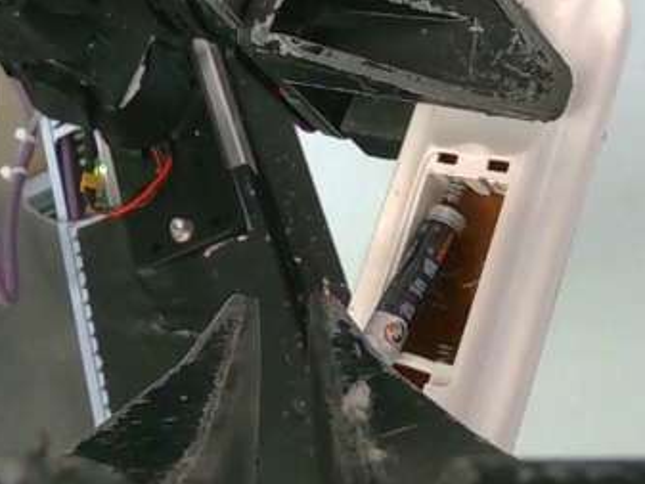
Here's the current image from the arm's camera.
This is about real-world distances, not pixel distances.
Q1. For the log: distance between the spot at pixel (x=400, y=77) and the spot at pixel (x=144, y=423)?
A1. ~137 mm

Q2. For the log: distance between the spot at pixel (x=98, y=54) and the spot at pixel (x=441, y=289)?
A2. ~228 mm

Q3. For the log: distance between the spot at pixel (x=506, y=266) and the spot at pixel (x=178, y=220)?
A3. ~312 mm

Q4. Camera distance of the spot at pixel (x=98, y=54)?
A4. ~364 mm

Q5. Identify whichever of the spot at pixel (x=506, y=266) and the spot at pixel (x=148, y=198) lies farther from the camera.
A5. the spot at pixel (x=148, y=198)

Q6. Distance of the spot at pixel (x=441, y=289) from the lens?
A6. ~203 mm

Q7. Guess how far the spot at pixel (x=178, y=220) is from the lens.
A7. ~476 mm

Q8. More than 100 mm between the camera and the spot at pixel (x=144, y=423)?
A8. no

